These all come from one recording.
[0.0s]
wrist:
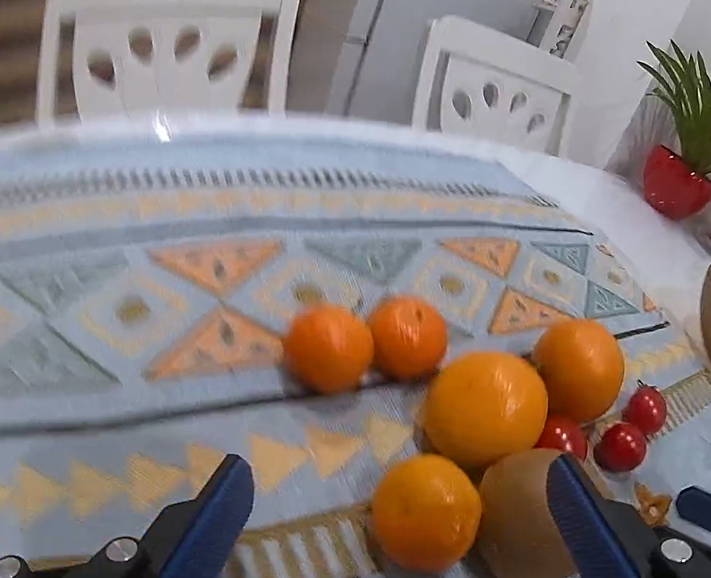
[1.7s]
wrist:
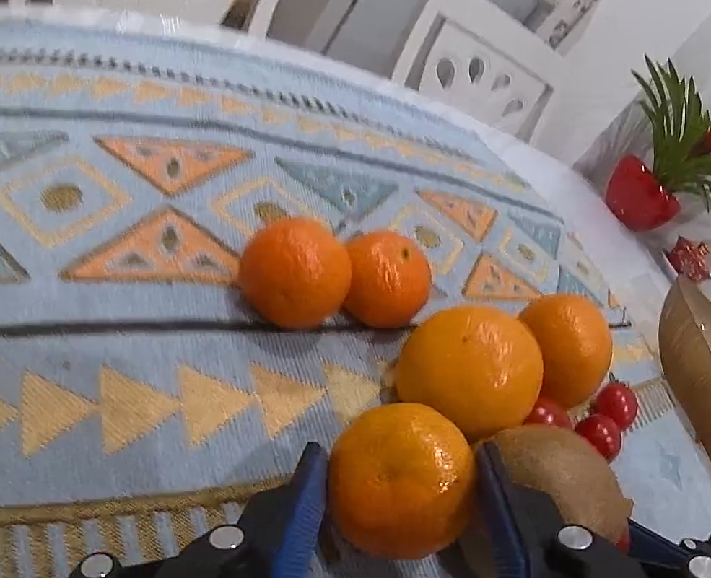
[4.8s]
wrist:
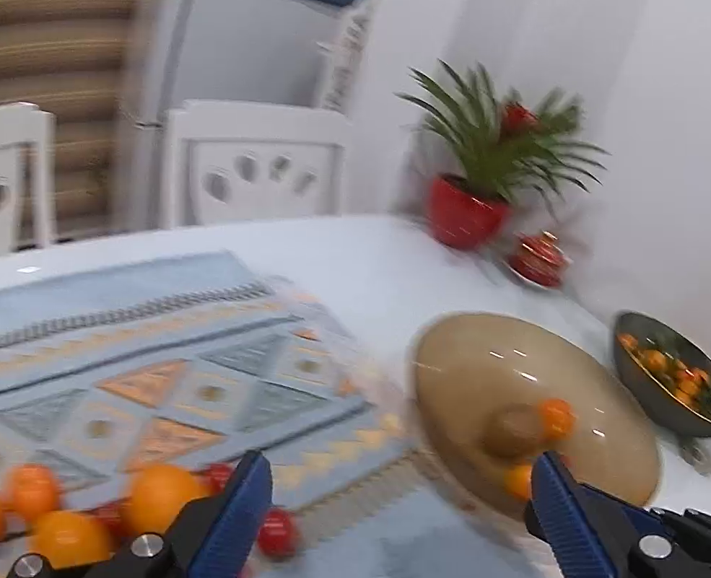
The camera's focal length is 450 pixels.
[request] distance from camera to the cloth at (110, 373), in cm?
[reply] ~34.1 centimeters
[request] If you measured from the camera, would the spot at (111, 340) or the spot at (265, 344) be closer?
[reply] the spot at (111, 340)
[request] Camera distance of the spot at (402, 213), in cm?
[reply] ~91.4 centimeters
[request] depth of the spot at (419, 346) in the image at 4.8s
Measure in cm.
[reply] ~40.2 centimeters
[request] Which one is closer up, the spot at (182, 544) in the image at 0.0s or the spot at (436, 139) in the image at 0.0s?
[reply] the spot at (182, 544) in the image at 0.0s
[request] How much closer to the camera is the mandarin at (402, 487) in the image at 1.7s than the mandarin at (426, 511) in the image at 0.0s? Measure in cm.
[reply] 3.6 centimeters
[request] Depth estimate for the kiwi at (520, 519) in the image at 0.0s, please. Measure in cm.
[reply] ~13.4 centimeters
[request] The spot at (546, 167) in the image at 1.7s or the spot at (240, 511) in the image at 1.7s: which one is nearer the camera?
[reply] the spot at (240, 511) in the image at 1.7s
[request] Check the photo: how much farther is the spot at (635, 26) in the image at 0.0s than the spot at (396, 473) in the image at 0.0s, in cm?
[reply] ~50.6 centimeters
